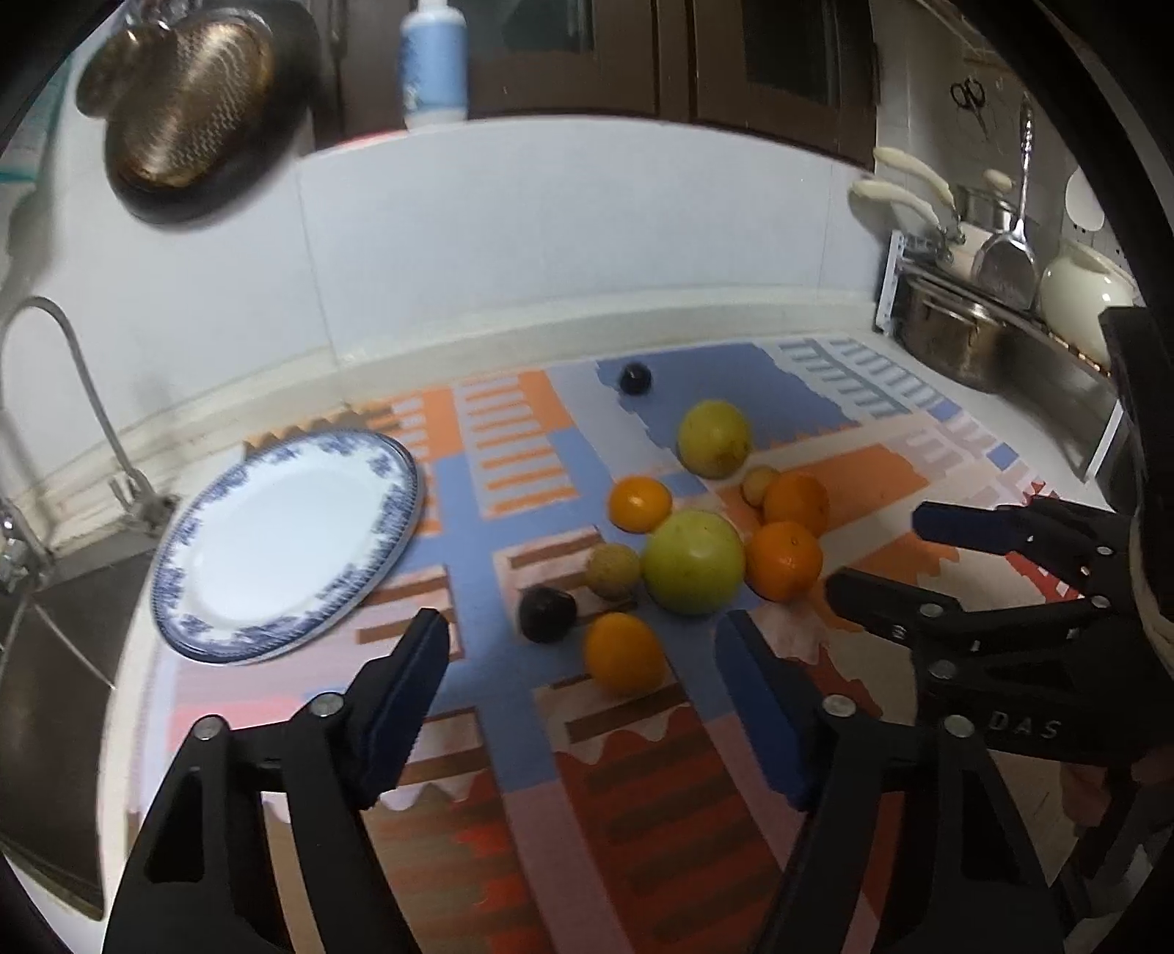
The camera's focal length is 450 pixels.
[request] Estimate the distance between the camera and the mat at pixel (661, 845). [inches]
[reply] 5.1 inches
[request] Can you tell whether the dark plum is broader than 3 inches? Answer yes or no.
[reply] no
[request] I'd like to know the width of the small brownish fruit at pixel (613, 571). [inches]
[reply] 1.0 inches
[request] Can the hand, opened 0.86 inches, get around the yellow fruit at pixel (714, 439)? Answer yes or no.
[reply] no
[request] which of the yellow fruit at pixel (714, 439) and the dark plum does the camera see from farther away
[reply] the yellow fruit
